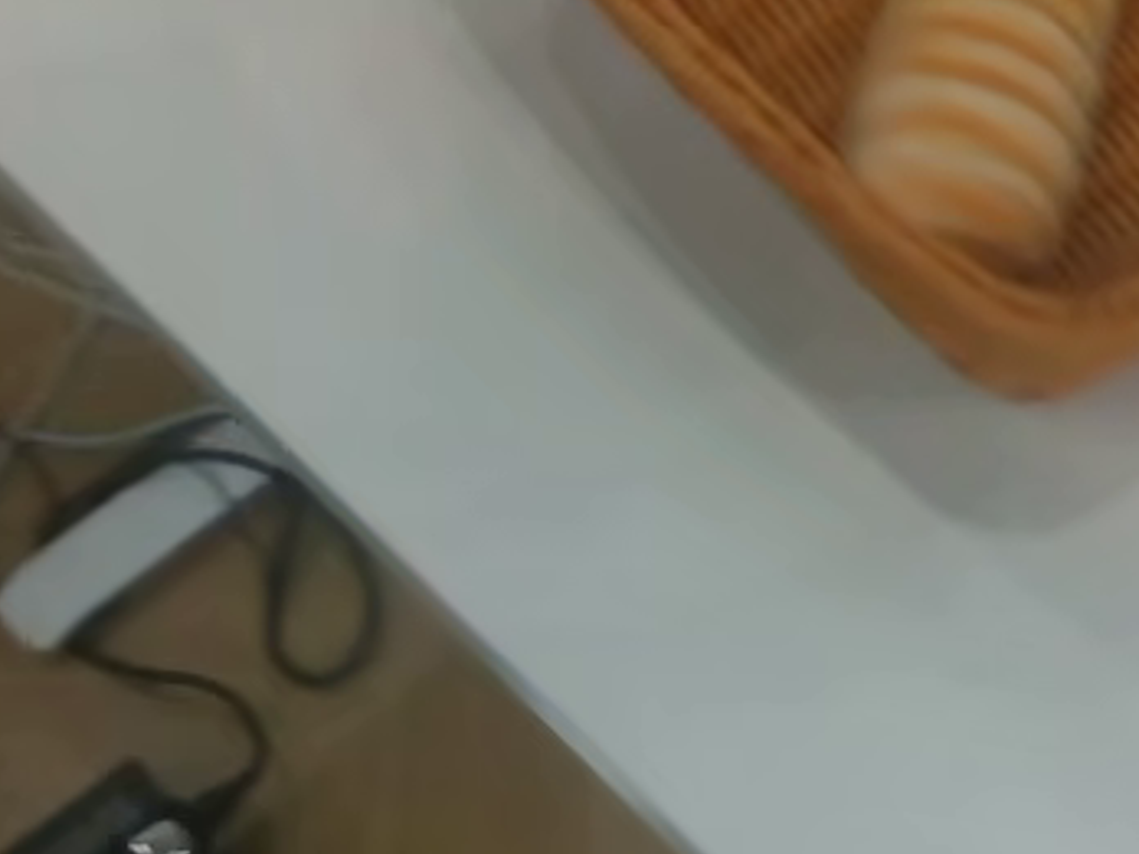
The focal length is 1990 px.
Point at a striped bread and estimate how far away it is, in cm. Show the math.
Location: (970, 119)
Endpoints: (880, 25), (1098, 94)
Span in the image = √((1098 − 880)² + (94 − 25)²) = 229 px
Physical span ≈ 6.1 cm
Distance = focal length × physical span ÷ span in the image = 1990 × 6.1 ÷ 229 = 53.0 cm
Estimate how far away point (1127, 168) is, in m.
0.565
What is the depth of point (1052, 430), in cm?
54.0
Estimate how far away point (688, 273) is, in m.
0.562
